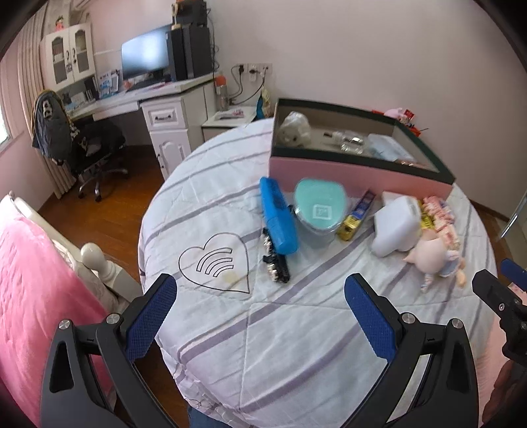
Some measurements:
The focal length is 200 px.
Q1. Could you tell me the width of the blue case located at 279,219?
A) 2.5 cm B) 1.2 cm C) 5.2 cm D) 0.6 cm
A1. A)

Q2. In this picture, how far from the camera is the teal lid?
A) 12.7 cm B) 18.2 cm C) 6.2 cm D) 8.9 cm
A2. B)

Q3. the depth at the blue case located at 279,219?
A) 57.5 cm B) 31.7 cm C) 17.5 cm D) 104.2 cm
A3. C)

